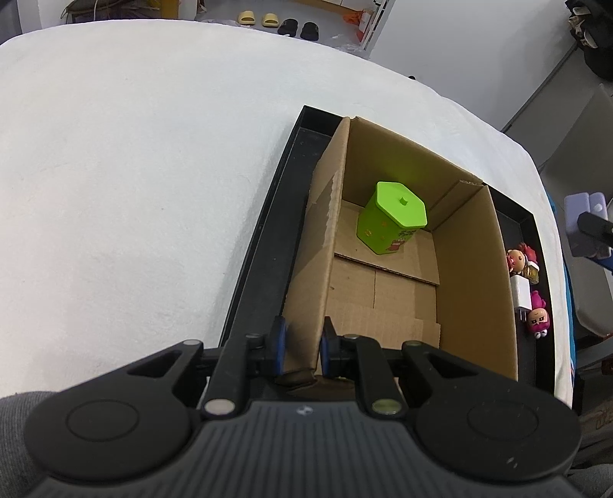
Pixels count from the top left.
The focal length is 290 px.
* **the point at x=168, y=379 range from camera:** 3 inches
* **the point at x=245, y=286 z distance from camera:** 9 inches
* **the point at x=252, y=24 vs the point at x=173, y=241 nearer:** The point at x=173, y=241
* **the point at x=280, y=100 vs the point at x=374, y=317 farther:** The point at x=280, y=100
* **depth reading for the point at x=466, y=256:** 9 inches
